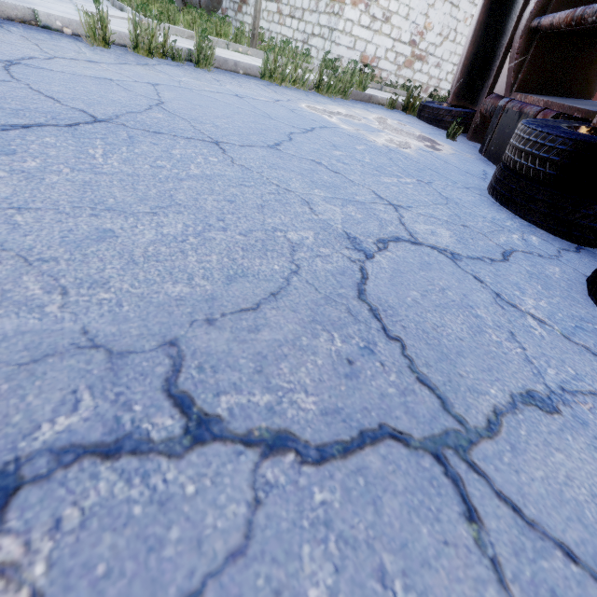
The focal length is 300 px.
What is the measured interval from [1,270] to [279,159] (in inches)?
60.9

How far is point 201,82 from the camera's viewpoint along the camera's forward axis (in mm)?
3115

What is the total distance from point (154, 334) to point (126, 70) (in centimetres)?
312

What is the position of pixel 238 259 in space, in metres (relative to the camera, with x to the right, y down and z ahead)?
(-0.20, -0.13, 1.01)

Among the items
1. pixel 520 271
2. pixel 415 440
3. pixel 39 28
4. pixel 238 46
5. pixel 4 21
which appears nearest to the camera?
pixel 415 440

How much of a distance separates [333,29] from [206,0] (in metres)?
6.64

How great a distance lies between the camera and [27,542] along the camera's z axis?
1.35 feet

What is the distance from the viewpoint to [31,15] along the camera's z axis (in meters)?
3.06

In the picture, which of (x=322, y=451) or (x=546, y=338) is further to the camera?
(x=546, y=338)

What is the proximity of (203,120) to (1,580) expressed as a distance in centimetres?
238

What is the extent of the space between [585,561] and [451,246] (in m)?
1.27

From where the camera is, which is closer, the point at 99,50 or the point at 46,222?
the point at 46,222

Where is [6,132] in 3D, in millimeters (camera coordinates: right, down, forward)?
(-1232, -700, 1262)

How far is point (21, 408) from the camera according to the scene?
1.73ft

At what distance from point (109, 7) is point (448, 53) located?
996 centimetres

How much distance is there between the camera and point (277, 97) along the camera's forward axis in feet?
11.8

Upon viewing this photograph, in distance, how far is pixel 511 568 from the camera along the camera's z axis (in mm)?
534

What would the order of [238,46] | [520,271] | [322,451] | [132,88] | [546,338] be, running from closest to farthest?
[322,451] → [546,338] → [520,271] → [132,88] → [238,46]

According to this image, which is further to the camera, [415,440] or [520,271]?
[520,271]

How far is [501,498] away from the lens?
2.05ft

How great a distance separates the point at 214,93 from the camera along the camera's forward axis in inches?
112

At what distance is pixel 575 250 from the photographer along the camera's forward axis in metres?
2.03

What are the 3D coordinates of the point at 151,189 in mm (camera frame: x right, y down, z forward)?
(-596, -441, 1211)
